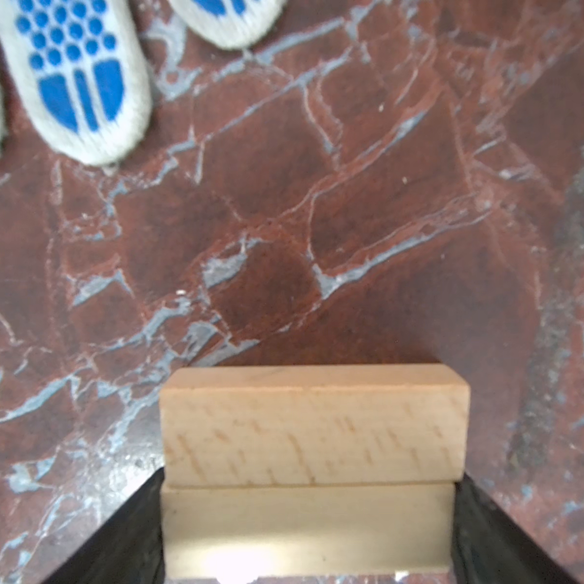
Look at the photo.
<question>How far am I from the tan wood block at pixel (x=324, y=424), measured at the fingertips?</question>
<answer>Looks like 2.7cm.</answer>
